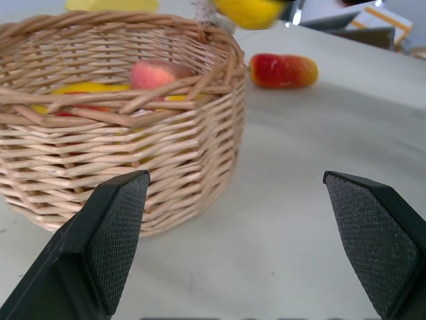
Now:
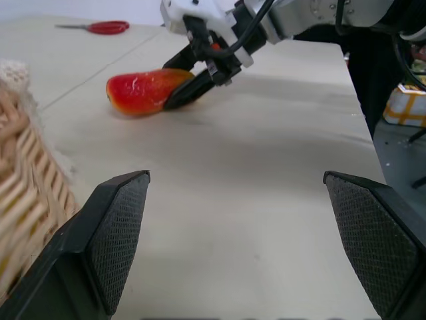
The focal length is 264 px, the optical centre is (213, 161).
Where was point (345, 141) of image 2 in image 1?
out of view
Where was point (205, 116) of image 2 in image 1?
[316, 104]
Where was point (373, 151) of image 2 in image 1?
out of view
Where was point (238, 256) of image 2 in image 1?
hidden
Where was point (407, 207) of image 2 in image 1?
on the gripper
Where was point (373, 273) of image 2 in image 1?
on the gripper
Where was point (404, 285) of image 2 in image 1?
on the gripper
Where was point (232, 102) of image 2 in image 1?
[340, 99]
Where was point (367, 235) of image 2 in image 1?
on the gripper
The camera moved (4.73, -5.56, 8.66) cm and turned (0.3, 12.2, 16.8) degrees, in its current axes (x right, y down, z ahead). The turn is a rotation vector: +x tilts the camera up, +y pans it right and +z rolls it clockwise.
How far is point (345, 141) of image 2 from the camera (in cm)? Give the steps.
Same point in image 1: out of view, so can't triangulate
Depth by eye: about 29.0 cm
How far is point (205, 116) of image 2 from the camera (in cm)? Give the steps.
Same point in image 1: (316, 104)
Lens distortion: small
Corrected for the turn = (316, 104) rotated by (-0.3, -12.2, -16.8) degrees = (237, 90)
Parallax in x = 237 - 205 = 32 px
Pixels from centre = 237 - 213 = 24 px
Depth = (focal length * move right - pixels from centre * move ahead) / parallax = (264 * 4.73 - 24 * 8.66) / 32 = (1248.72 - 207.84) / 32 = 1040.88 / 32 = 32.5 cm
